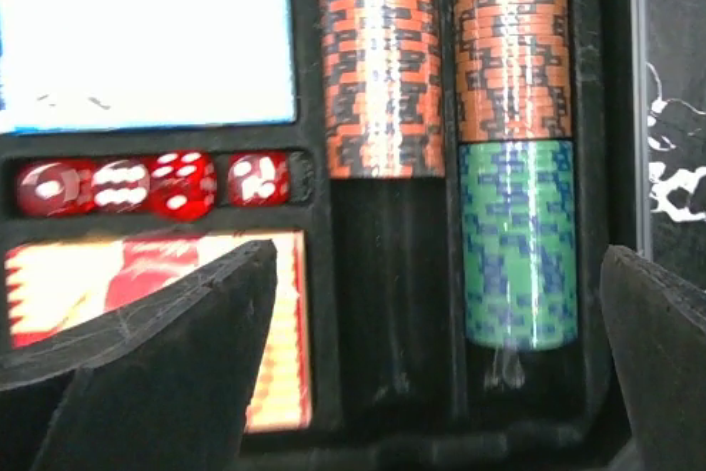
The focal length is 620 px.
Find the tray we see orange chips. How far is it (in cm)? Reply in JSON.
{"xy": [381, 72], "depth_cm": 19.5}
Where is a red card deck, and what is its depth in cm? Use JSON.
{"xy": [123, 273], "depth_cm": 19.5}
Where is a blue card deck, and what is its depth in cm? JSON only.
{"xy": [137, 27], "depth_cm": 19.8}
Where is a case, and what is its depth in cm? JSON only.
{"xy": [408, 444], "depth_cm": 20.7}
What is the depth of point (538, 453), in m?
0.21
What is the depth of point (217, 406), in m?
0.11
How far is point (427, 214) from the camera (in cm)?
23.1
